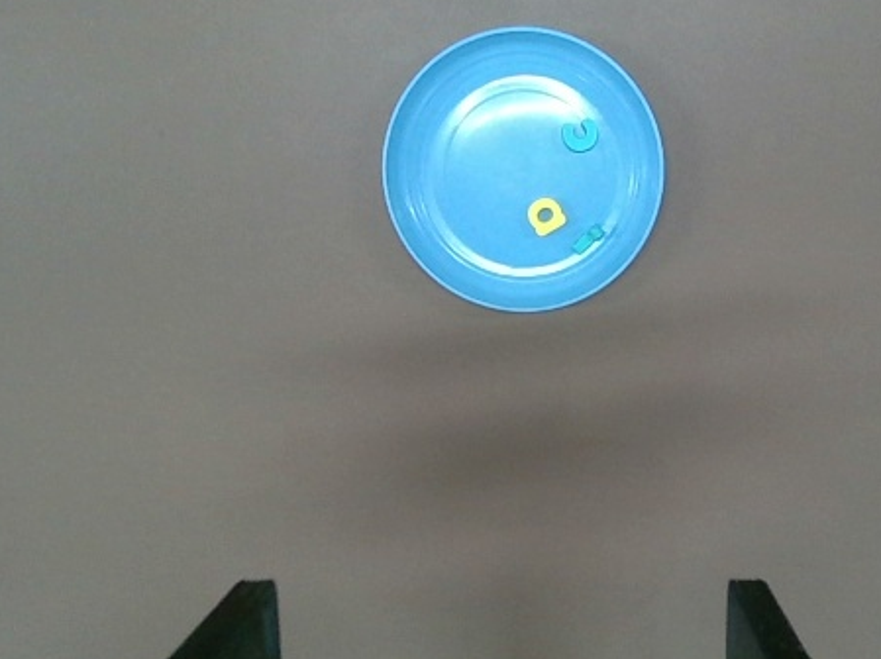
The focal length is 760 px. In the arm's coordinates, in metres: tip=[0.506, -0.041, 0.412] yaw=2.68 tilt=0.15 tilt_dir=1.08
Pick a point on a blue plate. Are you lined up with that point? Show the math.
Blue plate: pixel (522, 161)
Spot straight below the gripper: (541, 259)
Error right in the picture: about -0.011 m
Error up in the picture: about 0.070 m
Picture right, in the arm's axes = (cos(yaw), sin(yaw)) = (cos(2.68), sin(2.68)) = (-0.895, 0.445)
Picture up, in the arm's axes = (-sin(yaw), cos(yaw)) = (-0.445, -0.895)
Move = error right * picture right + error up * picture up = -0.011 * (-0.895, 0.445) + 0.070 * (-0.445, -0.895) = (-0.021, -0.068) m
Goal = tip + move = (0.506, -0.041) + (-0.021, -0.068) = (0.485, -0.109) m
Distance to move = sqrt((-0.021)^2 + (-0.068)^2) = 0.071 m
Lined up (within 0.02 m)? 0.071 >= 0.02, so no
